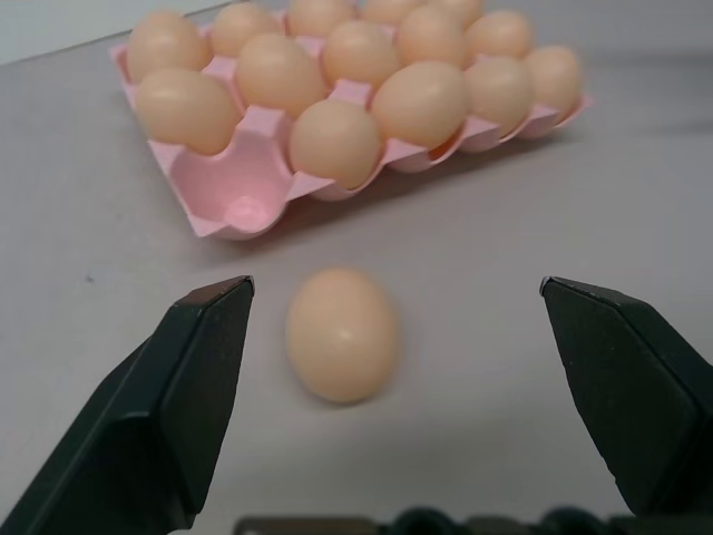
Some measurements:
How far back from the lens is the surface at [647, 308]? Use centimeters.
Around 7.7 cm.
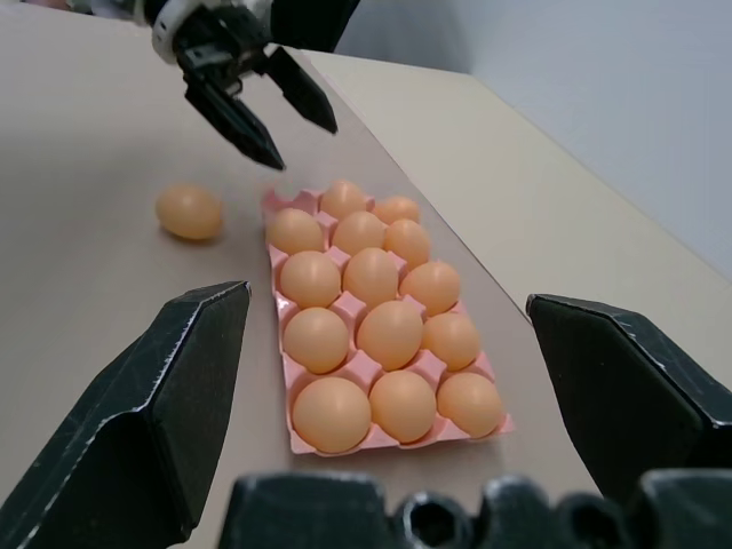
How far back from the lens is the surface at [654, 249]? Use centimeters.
Around 58.3 cm.
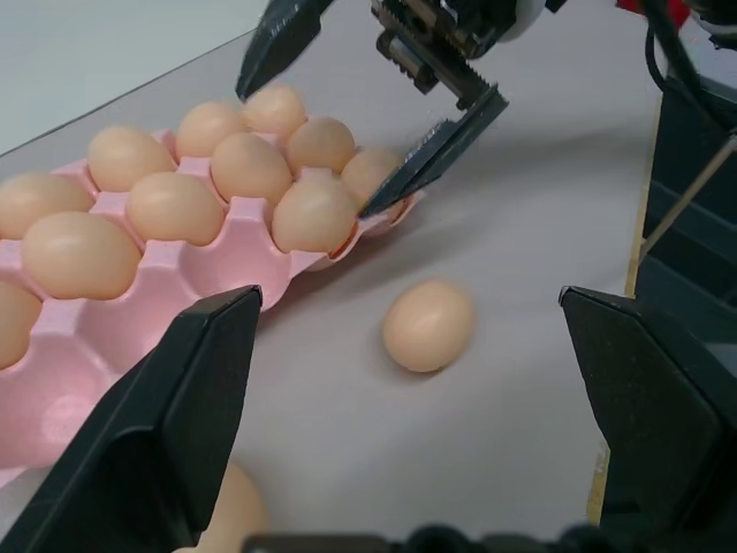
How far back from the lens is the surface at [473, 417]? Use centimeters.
Around 20.0 cm.
